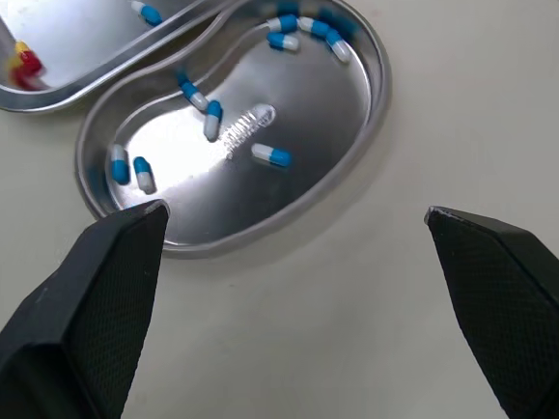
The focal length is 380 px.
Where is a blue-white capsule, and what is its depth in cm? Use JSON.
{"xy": [277, 157], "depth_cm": 20.3}
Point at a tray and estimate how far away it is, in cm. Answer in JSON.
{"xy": [226, 197], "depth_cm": 20.4}
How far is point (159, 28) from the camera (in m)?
0.209
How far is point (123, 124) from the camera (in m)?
0.213
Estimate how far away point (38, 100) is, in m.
0.200
